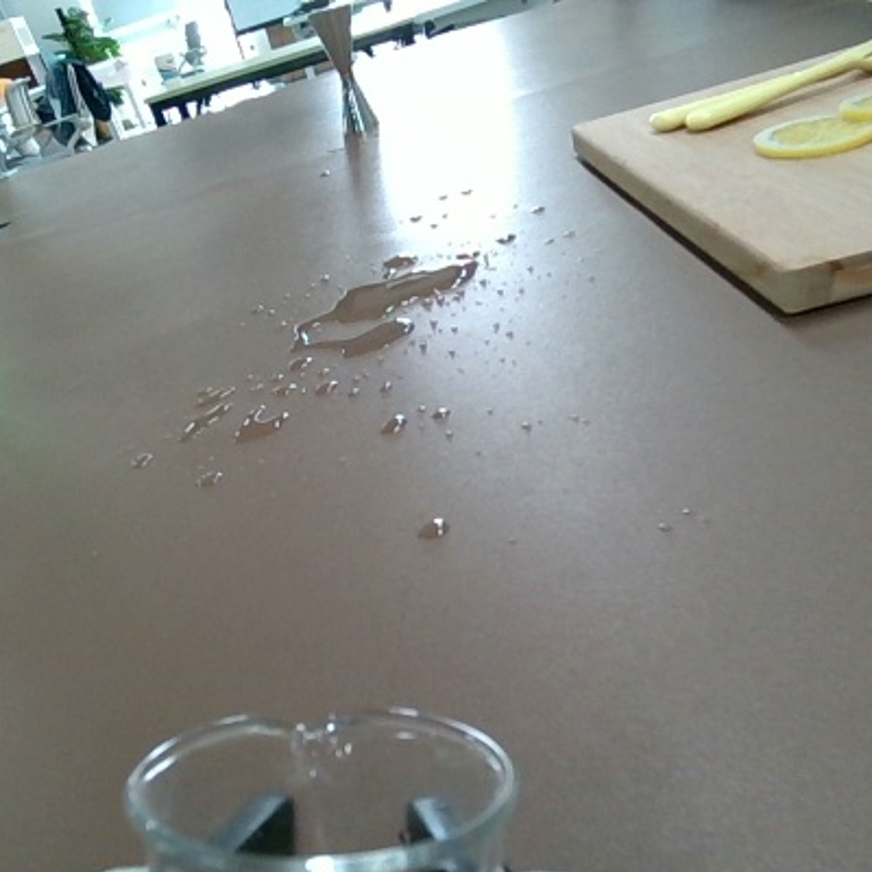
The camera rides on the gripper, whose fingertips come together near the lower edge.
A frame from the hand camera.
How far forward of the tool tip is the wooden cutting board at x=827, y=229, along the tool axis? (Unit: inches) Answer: 6.5 inches
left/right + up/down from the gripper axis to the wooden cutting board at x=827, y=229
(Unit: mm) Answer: right: 167 millimeters, up: 152 millimeters
